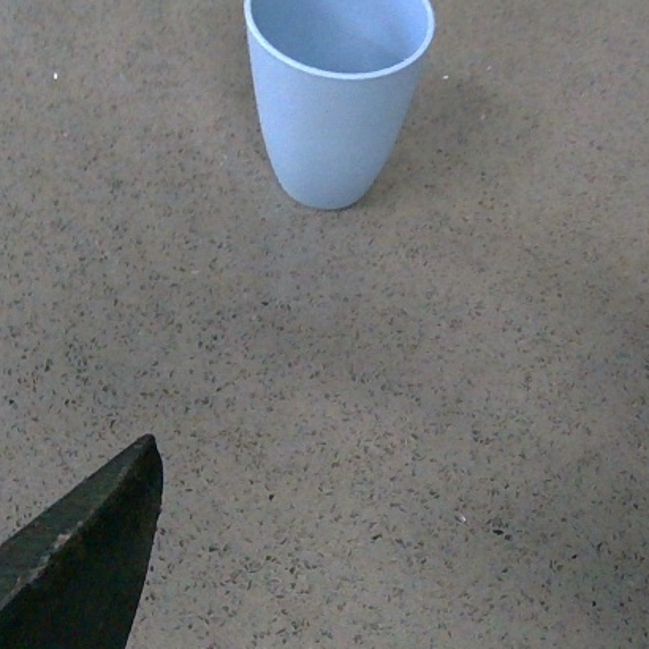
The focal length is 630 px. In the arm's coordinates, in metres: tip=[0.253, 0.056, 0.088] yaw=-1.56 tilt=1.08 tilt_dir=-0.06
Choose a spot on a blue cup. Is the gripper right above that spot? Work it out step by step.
Blue cup: at (341, 22)
Going straight down, the gripper lands at: (315, 605)
Offset right in the image ≈ -0.008 m (measured parallel to the ground, though from here the point appears right of the landing spot)
Offset up in the image ≈ 0.238 m
Image right, in the arm's axes = (cos(yaw), sin(yaw)) = (cos(-1.56), sin(-1.56)) = (0.011, -1.000)
Image up, in the arm's axes = (-sin(yaw), cos(yaw)) = (1.000, 0.011)
Move = offset right × image right + offset up × image up = -0.008 × (0.011, -1.000) + 0.238 × (1.000, 0.011) = (0.238, 0.011) m
Goal = tip + move = (0.253, 0.056) + (0.238, 0.011) = (0.491, 0.067) m
Distance to move = √(0.238² + 0.011²) = 0.238 m
Lined up (within 0.02 m)? 0.238 ≥ 0.02, so no
